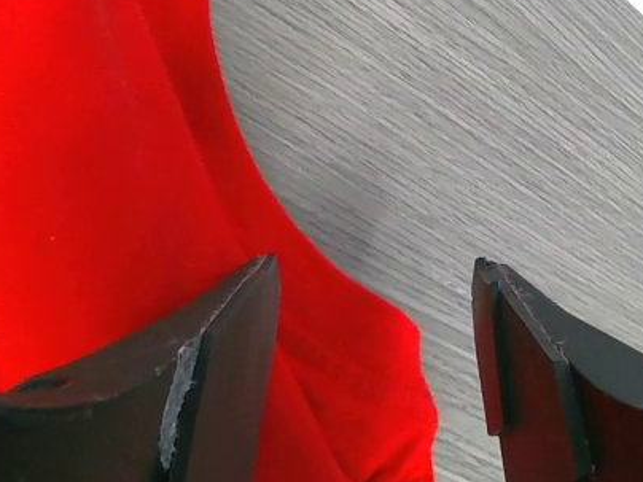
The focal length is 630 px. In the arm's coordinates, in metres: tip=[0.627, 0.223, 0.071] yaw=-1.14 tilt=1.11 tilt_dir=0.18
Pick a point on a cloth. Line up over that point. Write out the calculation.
Cloth: at (70, 182)
Going straight down, the gripper lands at: (336, 283)
Error right in the image ≈ -0.067 m
Error up in the image ≈ 0.019 m
Image right, in the arm's axes = (cos(yaw), sin(yaw)) = (cos(-1.14), sin(-1.14)) = (0.418, -0.909)
Image up, in the arm's axes = (-sin(yaw), cos(yaw)) = (0.909, 0.418)
Move = error right · image right + error up · image up = -0.067 · (0.418, -0.909) + 0.019 · (0.909, 0.418) = (-0.011, 0.069) m
Goal = tip + move = (0.627, 0.223) + (-0.011, 0.069) = (0.616, 0.292) m
Distance to move = √((-0.011)² + 0.069²) = 0.070 m
Lined up already (within 0.02 m)? 0.070 ≥ 0.02, so no
